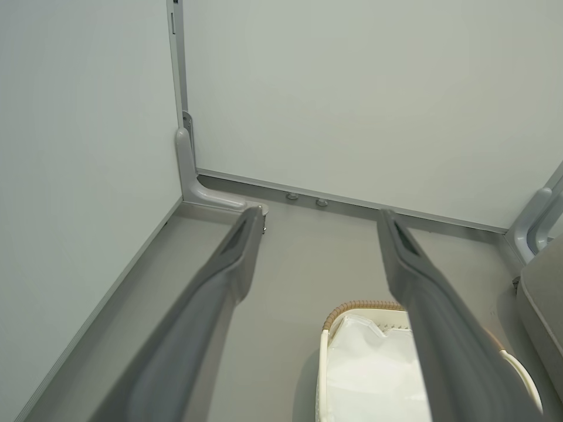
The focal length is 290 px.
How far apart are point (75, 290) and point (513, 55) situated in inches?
36.79

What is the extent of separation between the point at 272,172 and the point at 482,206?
629 mm

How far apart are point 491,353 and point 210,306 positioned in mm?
70

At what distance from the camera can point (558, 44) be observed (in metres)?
0.529

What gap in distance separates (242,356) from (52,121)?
1.529 ft

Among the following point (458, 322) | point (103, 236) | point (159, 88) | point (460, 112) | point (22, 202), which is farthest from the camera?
point (460, 112)

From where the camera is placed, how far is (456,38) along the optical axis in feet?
1.870

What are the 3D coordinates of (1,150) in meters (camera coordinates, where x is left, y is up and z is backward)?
(0.275, 0.059, -0.294)

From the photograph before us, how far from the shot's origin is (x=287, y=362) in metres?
0.534

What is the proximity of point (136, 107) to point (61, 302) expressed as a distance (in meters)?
0.323

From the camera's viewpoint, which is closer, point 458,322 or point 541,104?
point 458,322

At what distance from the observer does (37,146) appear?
33.4 cm

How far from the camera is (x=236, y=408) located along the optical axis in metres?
0.467

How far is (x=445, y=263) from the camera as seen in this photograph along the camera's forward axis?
0.776m

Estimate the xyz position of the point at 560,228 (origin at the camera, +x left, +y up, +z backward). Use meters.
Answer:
(-0.862, -0.053, -0.766)

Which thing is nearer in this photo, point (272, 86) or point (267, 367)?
point (267, 367)

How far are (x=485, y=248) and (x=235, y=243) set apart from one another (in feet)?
3.314

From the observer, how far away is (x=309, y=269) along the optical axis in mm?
725

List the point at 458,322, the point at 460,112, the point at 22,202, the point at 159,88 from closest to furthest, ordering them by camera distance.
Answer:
the point at 458,322 < the point at 22,202 < the point at 159,88 < the point at 460,112

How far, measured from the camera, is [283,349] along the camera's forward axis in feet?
1.817

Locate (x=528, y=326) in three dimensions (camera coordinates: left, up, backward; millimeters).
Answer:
(-546, -257, -550)

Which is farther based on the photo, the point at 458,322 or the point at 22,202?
the point at 22,202

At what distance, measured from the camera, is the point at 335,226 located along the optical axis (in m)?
0.870
